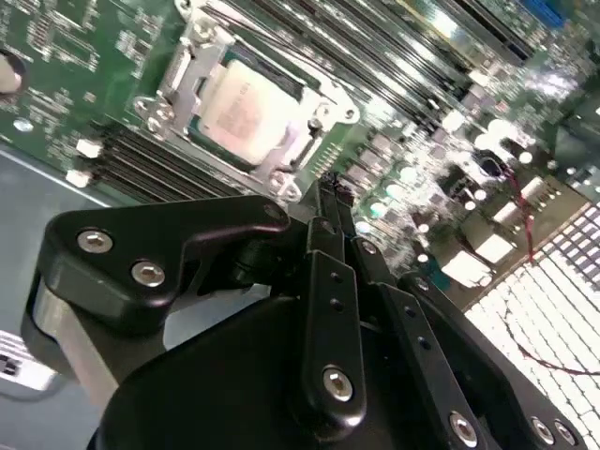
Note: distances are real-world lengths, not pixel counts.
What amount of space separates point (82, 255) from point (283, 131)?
0.141m

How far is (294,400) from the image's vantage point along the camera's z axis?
2.45 inches

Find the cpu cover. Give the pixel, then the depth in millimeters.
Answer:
[182, 72], 187 millimeters

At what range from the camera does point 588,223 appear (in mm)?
205

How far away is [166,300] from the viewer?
6.8 cm

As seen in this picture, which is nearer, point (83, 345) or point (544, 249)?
point (83, 345)

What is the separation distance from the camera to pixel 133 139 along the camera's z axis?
20.5 cm

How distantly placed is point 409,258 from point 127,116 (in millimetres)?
187

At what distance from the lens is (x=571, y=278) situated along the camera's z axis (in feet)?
0.682

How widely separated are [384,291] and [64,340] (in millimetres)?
75

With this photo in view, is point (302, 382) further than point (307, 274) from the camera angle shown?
No

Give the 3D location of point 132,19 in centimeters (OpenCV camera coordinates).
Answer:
(-7.9, -9.7, 17.5)

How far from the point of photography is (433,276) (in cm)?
24.5

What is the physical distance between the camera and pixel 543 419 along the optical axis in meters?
0.081

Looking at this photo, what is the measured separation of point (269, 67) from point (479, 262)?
16.6 centimetres

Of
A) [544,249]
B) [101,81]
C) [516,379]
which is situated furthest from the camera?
[544,249]

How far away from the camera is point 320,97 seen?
0.188 meters

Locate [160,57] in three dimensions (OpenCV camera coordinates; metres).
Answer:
(-0.069, -0.082, 0.183)
